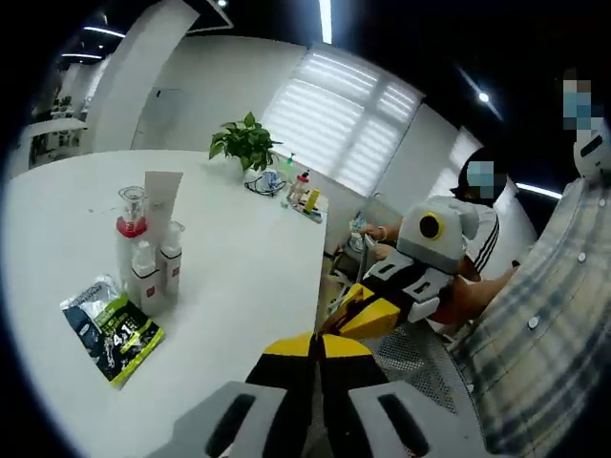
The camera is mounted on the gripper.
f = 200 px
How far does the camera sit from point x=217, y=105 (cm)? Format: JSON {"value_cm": 205.2}
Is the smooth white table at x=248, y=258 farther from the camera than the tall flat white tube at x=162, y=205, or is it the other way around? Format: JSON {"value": "smooth white table"}
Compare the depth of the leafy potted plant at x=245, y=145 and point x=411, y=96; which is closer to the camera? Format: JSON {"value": "leafy potted plant at x=245, y=145"}
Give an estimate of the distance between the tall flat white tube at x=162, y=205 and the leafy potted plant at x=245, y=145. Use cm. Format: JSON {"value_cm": 83.8}
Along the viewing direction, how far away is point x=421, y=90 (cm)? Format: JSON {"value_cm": 191.5}
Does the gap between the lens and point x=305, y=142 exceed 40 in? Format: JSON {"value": true}
